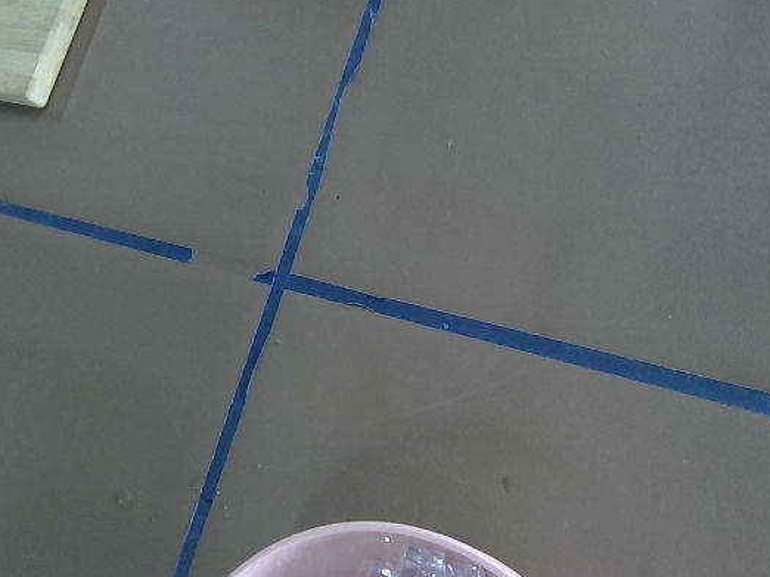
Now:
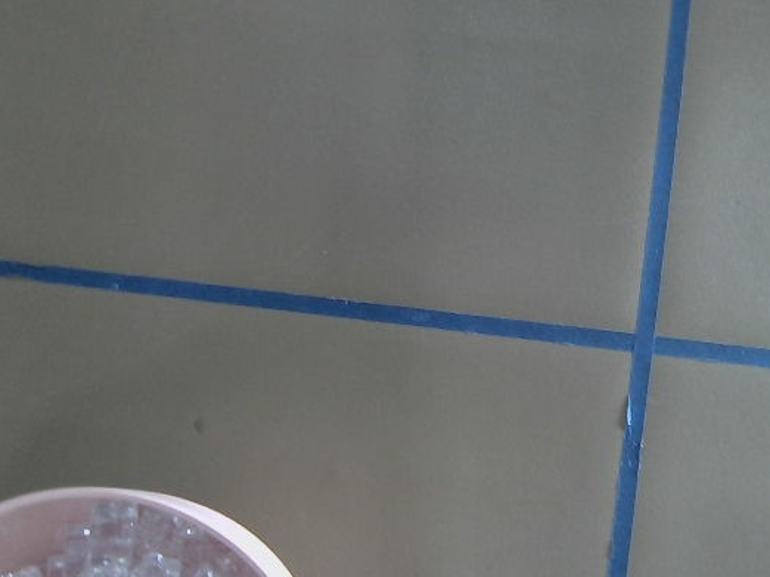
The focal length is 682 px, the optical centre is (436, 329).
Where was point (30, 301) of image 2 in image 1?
[364, 331]
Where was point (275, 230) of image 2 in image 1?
[616, 288]
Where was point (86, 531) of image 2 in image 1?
[387, 572]
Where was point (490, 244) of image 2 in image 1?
out of view
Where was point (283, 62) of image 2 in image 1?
[649, 115]
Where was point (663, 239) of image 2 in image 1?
out of view
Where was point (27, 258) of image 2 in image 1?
[368, 290]
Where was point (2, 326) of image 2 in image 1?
[336, 351]
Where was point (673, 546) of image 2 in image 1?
out of view
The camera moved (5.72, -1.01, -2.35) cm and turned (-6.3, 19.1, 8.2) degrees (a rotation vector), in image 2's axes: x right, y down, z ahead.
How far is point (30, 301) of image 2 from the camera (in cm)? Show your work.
Same point in image 1: (364, 331)
Lens distortion: small
Corrected for the turn = (364, 331) rotated by (6.3, -19.1, -8.2) degrees = (111, 281)
Shift in x = 111 - 30 = 81 px
Pixels from centre = 111 - 436 = -325 px
Depth = (focal length * move right - pixels from centre * move ahead) / shift = (682 * 5.72 - (-325) * (-2.35)) / 81 = (3901.04 - 763.75) / 81 = 3137.29 / 81 = 38.7 cm
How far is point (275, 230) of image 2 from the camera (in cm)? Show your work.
Same point in image 1: (616, 288)
Lens distortion: small
Corrected for the turn = (616, 288) rotated by (6.3, -19.1, -8.2) degrees = (373, 205)
Shift in x = 373 - 275 = 98 px
Pixels from centre = 373 - 436 = -63 px
Depth = (focal length * move right - pixels from centre * move ahead) / shift = (682 * 5.72 - (-63) * (-2.35)) / 98 = (3901.04 - 148.05) / 98 = 3752.99 / 98 = 38.3 cm
